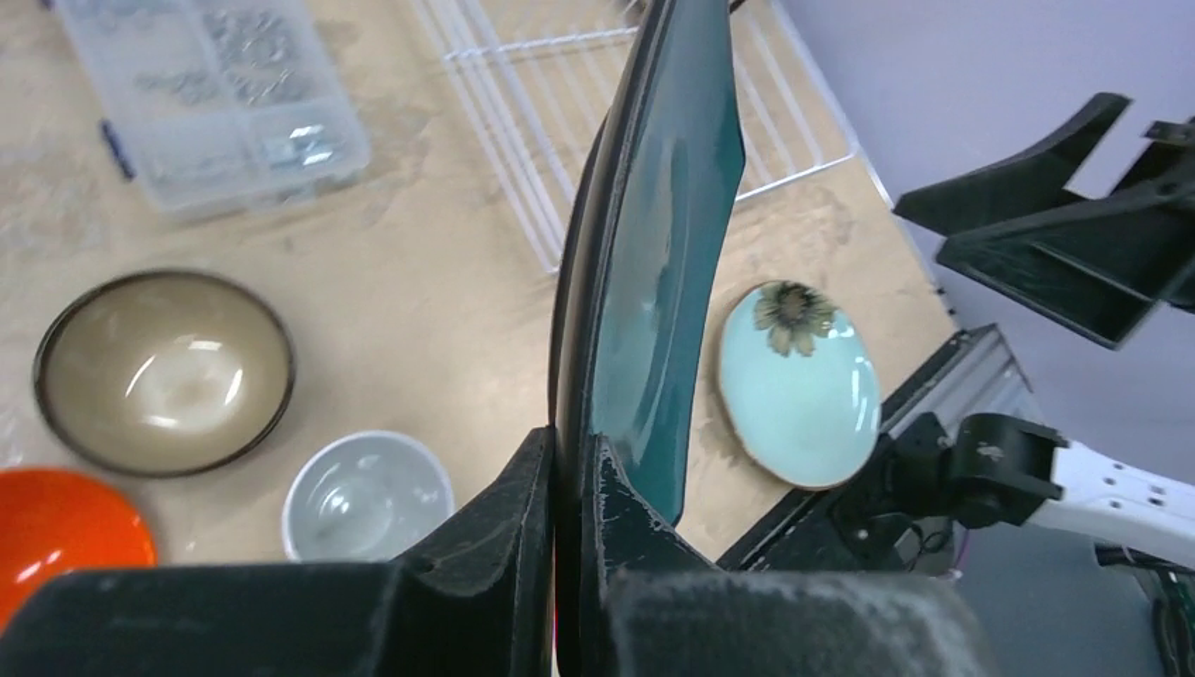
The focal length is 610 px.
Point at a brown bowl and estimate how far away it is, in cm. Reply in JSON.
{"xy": [164, 366], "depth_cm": 35.4}
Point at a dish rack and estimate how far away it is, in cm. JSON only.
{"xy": [533, 52], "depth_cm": 55.0}
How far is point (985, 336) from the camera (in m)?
0.759
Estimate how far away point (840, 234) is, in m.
0.684
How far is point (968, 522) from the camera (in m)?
0.522
